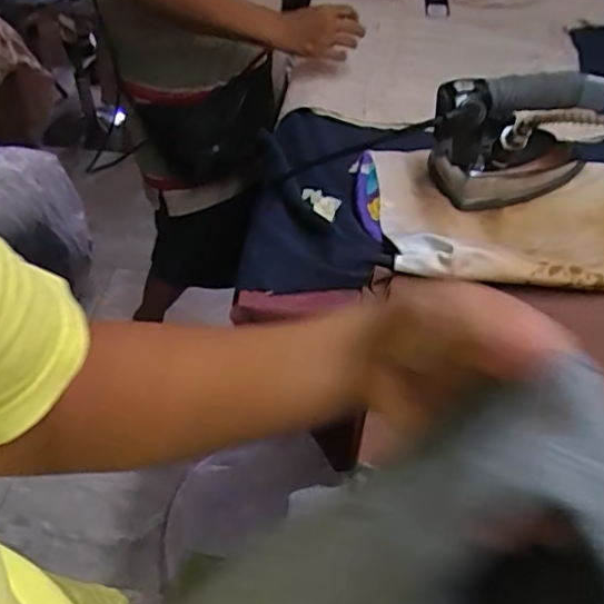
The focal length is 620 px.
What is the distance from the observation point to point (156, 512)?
53.12 inches

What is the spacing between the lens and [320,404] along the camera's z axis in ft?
0.972

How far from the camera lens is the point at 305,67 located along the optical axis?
1.117 m

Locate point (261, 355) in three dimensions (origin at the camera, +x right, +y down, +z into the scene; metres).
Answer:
(-0.020, 0.026, 0.307)

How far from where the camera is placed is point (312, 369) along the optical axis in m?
0.291

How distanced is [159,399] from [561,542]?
215 mm

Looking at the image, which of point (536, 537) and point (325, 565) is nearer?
point (536, 537)

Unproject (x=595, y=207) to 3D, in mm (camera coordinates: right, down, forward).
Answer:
(361, -116, 766)

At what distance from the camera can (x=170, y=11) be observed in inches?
42.28

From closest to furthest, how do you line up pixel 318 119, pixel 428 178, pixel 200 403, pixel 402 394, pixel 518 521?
pixel 518 521
pixel 402 394
pixel 200 403
pixel 428 178
pixel 318 119

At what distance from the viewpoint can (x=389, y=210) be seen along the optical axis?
746mm

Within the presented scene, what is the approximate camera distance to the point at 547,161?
788mm

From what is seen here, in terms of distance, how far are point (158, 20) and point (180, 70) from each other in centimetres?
10.6

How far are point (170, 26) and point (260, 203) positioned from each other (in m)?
0.508

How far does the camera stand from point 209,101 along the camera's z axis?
1.131 meters

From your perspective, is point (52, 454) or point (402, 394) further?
point (52, 454)

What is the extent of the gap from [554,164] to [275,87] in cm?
64.5

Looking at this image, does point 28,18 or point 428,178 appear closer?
point 428,178

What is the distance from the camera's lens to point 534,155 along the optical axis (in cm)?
79.2

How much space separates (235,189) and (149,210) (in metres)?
1.546

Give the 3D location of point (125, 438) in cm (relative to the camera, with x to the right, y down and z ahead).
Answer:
(-9.3, 7.2, 32.9)

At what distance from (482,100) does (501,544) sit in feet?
1.928

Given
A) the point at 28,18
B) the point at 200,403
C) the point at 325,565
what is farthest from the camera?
the point at 28,18
